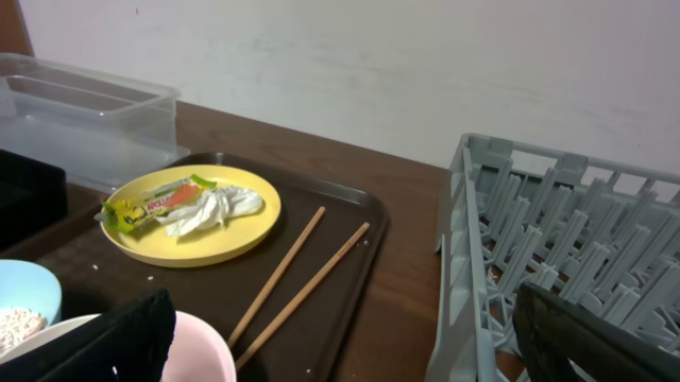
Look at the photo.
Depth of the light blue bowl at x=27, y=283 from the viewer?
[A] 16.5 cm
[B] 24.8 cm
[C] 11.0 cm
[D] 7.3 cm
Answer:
[B]
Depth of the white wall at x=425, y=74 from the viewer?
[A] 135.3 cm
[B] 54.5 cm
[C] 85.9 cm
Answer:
[B]
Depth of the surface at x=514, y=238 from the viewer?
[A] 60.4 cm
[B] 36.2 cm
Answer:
[B]
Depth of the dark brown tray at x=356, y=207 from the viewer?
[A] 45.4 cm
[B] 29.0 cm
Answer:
[A]
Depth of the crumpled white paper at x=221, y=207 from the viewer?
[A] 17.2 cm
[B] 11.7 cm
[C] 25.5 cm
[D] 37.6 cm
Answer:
[D]
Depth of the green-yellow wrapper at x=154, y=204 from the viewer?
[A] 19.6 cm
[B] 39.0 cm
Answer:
[B]
